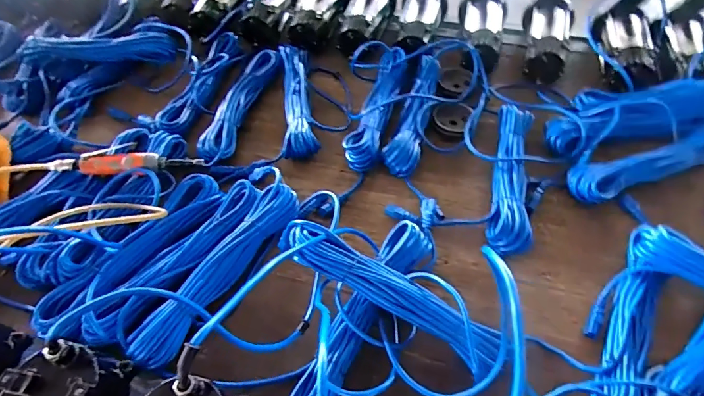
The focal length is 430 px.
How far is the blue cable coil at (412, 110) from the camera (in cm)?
90.3
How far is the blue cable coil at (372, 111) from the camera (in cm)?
91.3
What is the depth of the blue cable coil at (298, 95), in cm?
94.7
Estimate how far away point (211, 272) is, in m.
0.67
